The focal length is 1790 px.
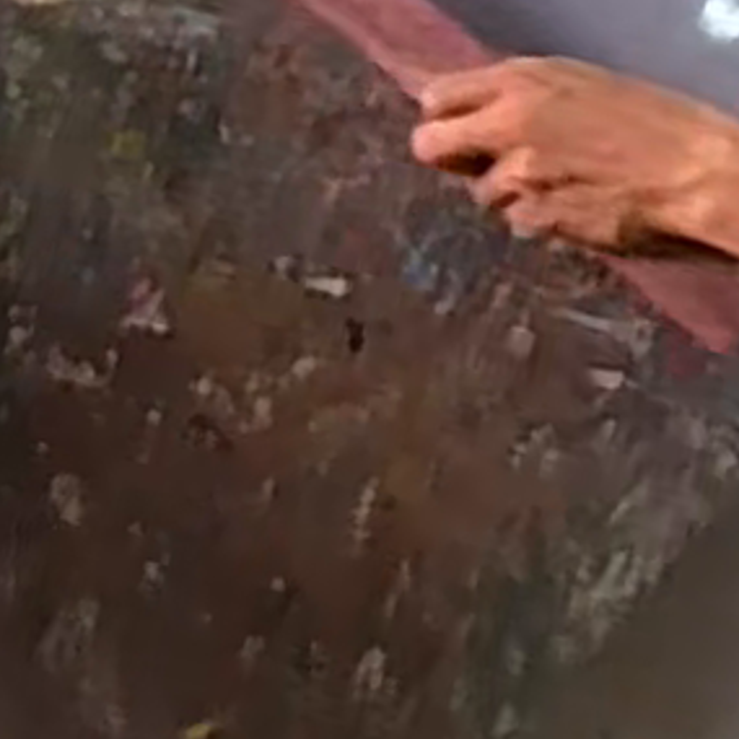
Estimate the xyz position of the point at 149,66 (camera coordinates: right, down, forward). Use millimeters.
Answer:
(-115, -158, 916)

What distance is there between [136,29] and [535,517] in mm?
323

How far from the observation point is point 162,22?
3.034ft

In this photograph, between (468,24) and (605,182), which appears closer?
(605,182)

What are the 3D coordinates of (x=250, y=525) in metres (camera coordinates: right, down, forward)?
(-0.058, 0.075, 0.874)

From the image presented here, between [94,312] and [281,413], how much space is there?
0.350ft

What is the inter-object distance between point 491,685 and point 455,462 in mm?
107

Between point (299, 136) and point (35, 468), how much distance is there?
0.707 ft

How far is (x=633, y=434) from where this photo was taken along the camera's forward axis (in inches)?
35.07

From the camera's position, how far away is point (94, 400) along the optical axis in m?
0.882

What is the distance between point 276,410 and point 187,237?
0.325ft

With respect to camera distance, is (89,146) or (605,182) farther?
(89,146)

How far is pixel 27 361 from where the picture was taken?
2.904 ft

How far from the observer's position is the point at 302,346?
2.924 feet

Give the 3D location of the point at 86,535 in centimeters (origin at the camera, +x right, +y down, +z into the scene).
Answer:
(-13.8, 8.1, 87.2)

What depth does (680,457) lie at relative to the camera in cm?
88.8

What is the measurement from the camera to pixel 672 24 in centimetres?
91.4

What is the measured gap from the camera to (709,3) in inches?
36.24

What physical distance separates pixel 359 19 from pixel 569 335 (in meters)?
0.190

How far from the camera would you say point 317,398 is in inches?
34.90
